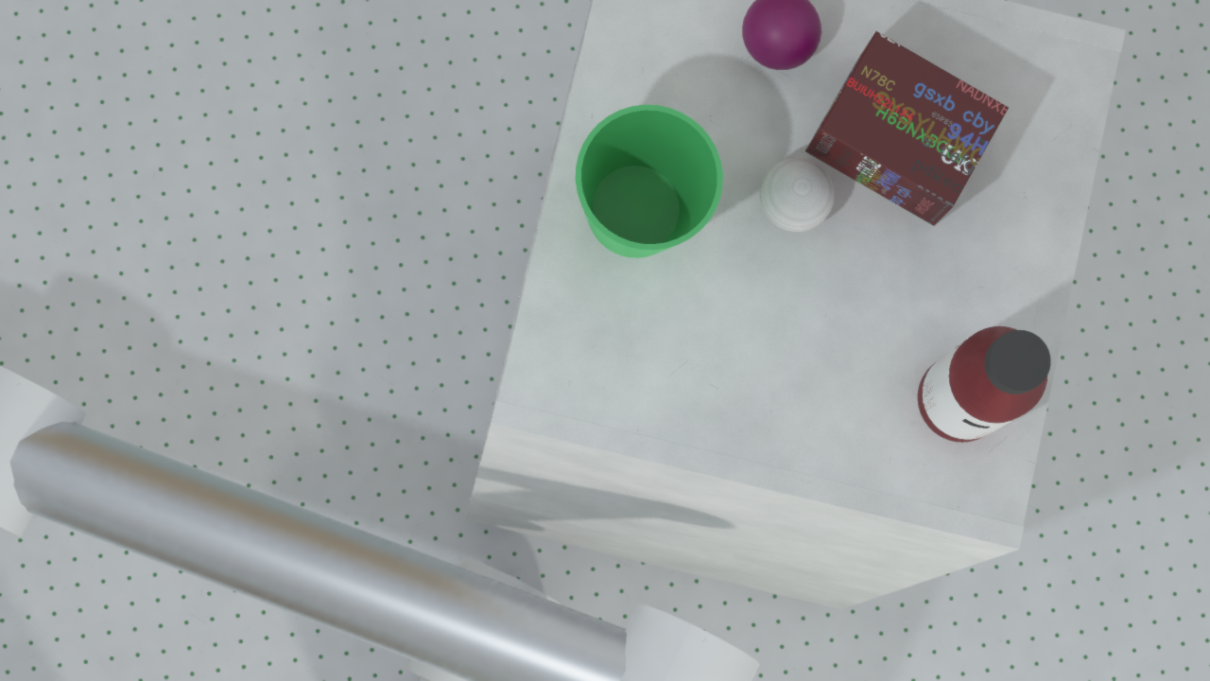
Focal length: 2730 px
What is the direct line distance between the bottle at (x=984, y=383) and the ball at (x=782, y=32)? A rough figure will do. Tell me briefly.

0.2 m or so.

Where along the depth axis is the spot at pixel (x=1035, y=368), counting from the camera? A rough figure will do. Tell me briefly.

Approximately 1.3 m.

If I drew a straight line from the box at (x=907, y=129) to the spot at pixel (x=616, y=550), how long would it be? A rough figure will do. Tell me briefly.

Roughly 0.6 m in a straight line.

Estimate the camera's range to the ball at (x=782, y=32). A rough figure will do. Answer in a sentence.

I'd say 1.4 m.

distance camera the bottle at (x=984, y=383)
A rough figure will do. Tell me briefly.

Roughly 1.3 m from the viewpoint.

